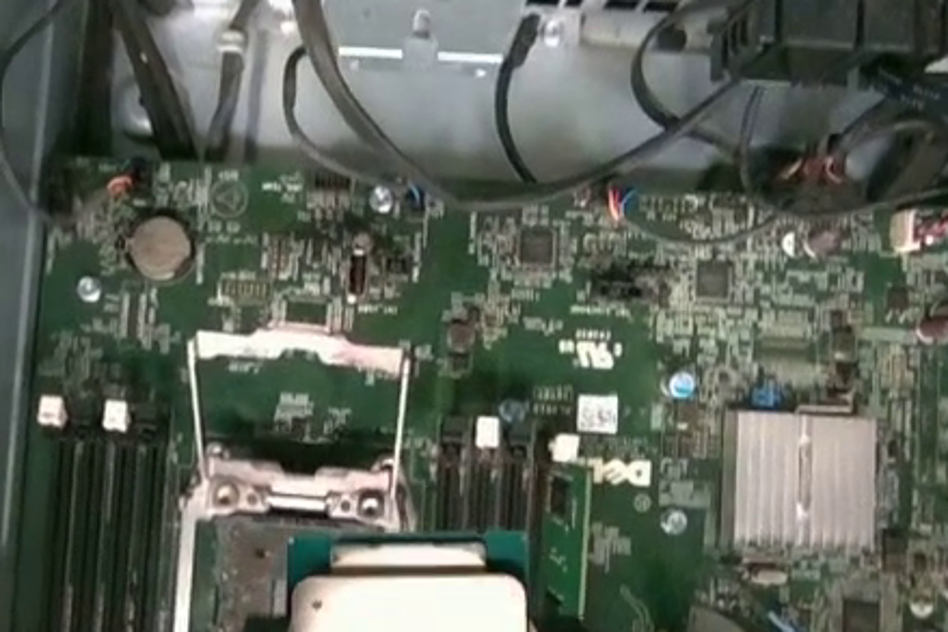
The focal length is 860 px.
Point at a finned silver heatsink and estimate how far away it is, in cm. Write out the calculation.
Pixel: (800, 479)
Endpoints: (725, 481), (876, 486)
Span in pixels = sqrt((876 - 725)**2 + (486 - 481)**2) = 151 px
Physical span ~ 4.7 cm
Distance from the camera = focal length * physical span / span in pixels = 860 * 4.7 / 151 = 26.8 cm
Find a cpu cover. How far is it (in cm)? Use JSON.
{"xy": [299, 410], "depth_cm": 27.9}
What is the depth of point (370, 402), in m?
0.279
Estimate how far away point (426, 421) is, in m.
0.278
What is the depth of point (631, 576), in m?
0.273
